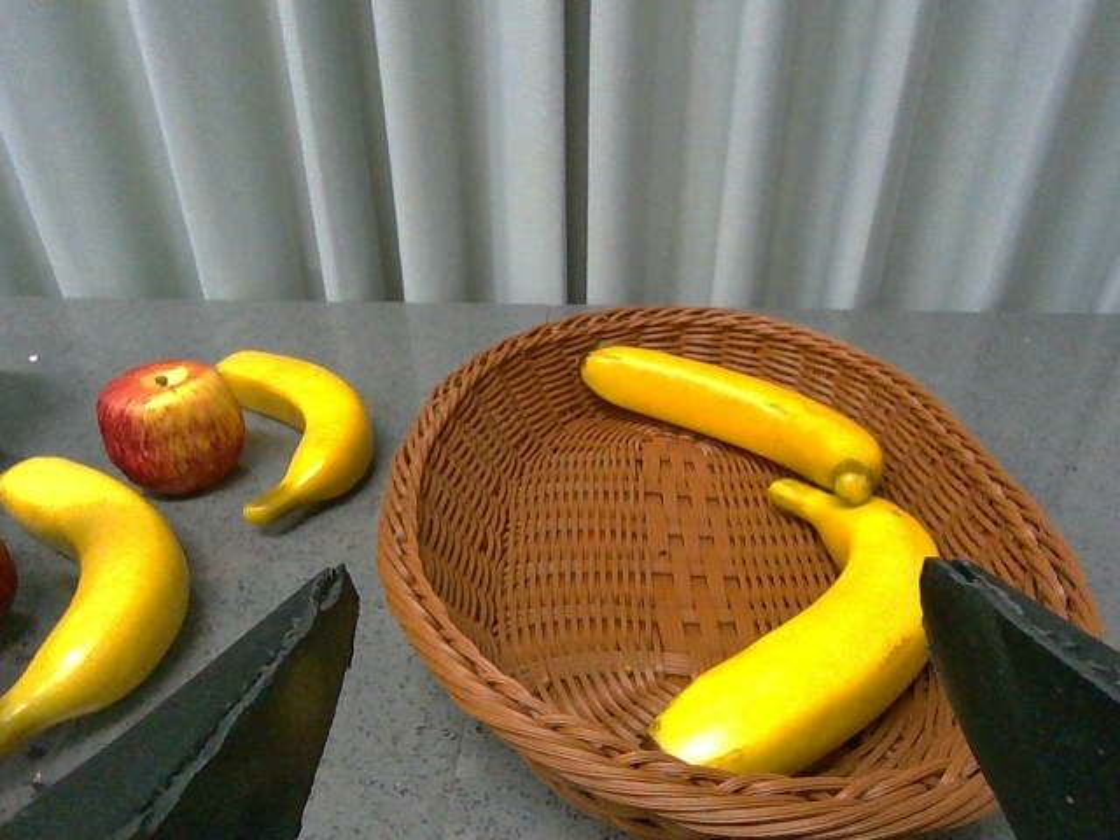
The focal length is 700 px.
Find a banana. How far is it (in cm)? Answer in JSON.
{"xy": [123, 620], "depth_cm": 26.3}
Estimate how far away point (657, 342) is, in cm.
43.4
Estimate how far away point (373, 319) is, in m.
0.613
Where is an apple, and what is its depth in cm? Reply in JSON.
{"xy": [168, 415], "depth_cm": 36.0}
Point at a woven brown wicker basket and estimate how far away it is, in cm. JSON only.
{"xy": [581, 552], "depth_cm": 32.5}
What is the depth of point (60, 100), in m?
0.595
